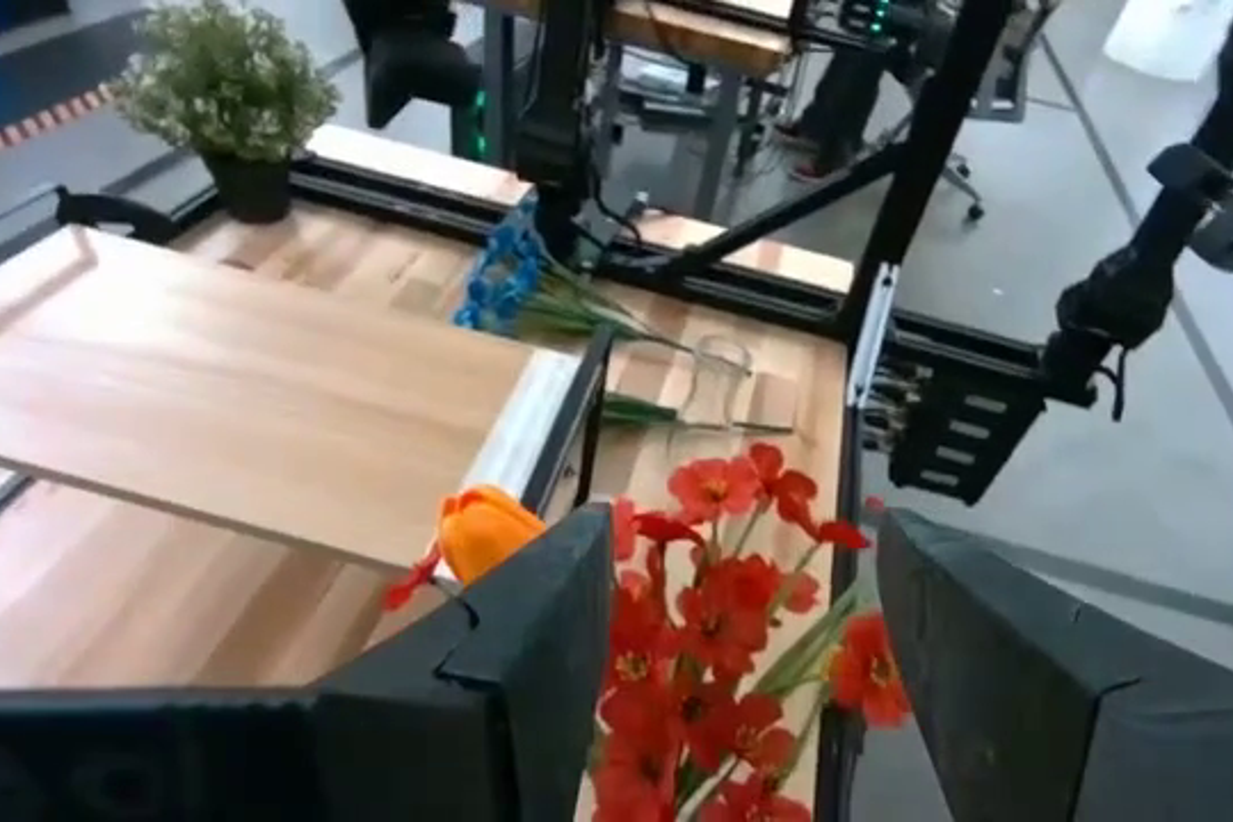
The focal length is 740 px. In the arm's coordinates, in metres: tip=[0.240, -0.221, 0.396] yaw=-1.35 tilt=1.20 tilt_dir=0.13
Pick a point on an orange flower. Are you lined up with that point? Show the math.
Orange flower: pixel (715, 482)
Where the gripper would land if it went straight down: below the picture
Gap right in the picture: about 0.026 m
Gap up in the picture: about 0.119 m
Picture right, in the arm's axes = (cos(yaw), sin(yaw)) = (cos(-1.35), sin(-1.35)) = (0.219, -0.976)
Picture up, in the arm's axes = (-sin(yaw), cos(yaw)) = (0.976, 0.219)
Move = gap right * picture right + gap up * picture up = 0.026 * (0.219, -0.976) + 0.119 * (0.976, 0.219) = (0.122, 0.001) m
Goal = tip + move = (0.240, -0.221) + (0.122, 0.001) = (0.362, -0.220) m
Distance to move = sqrt(0.122^2 + 0.001^2) = 0.122 m
Lined up (within 0.02 m)? 0.122 >= 0.02, so no
